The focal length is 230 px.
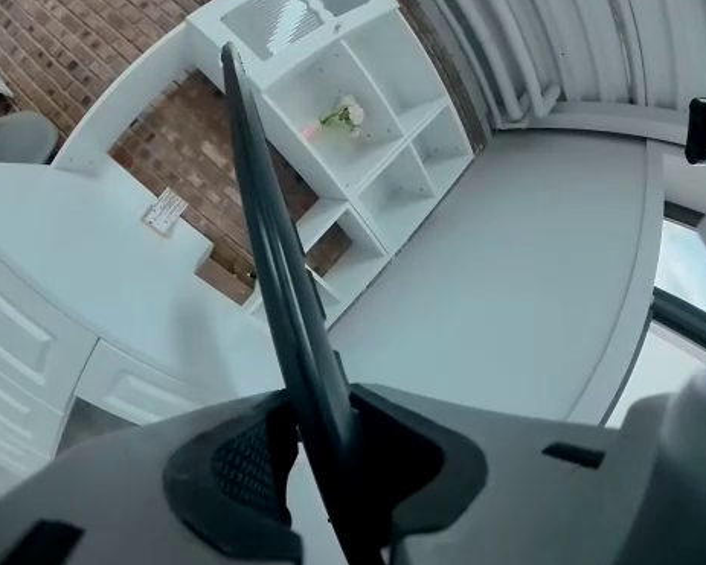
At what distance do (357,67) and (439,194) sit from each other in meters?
0.58

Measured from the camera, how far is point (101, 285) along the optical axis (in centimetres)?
29.2

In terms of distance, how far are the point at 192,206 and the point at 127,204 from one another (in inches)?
9.49

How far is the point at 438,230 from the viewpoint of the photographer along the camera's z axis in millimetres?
1160

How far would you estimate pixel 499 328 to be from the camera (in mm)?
711

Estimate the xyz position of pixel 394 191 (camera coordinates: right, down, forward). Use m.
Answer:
(0.210, -0.448, 1.094)

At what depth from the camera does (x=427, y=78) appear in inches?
29.48

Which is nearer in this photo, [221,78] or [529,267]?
[221,78]

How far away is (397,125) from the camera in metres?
0.72

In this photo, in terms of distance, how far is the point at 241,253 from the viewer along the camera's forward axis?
88.8 cm

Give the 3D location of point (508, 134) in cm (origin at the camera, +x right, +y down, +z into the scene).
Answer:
(117.1, -105.3, 138.3)

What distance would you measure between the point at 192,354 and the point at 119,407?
18.5 cm

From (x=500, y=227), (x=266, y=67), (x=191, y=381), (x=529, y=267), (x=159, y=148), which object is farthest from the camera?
(x=500, y=227)

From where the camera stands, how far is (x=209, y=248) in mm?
671

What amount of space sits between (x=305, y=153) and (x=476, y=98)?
1501 millimetres

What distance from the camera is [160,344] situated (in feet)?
1.16

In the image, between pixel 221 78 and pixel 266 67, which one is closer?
pixel 266 67

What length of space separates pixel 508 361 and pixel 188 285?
3.209ft

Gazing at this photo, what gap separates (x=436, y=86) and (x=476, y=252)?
715 mm

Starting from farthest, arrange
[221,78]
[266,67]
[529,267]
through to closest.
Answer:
1. [529,267]
2. [221,78]
3. [266,67]

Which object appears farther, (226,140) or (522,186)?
(522,186)

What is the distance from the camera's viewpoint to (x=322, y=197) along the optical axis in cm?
88.8

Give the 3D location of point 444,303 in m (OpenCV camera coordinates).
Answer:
(0.354, 0.083, 0.880)
